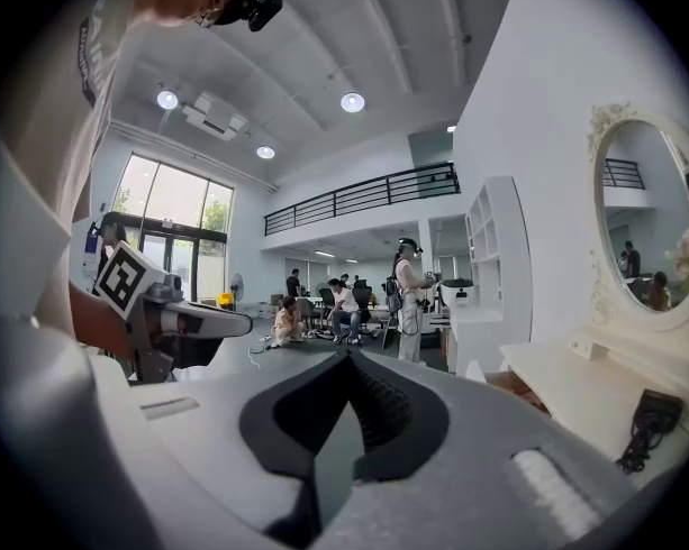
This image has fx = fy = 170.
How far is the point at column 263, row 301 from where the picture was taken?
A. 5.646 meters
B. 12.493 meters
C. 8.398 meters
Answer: A
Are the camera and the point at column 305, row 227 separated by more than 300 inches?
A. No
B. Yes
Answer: A
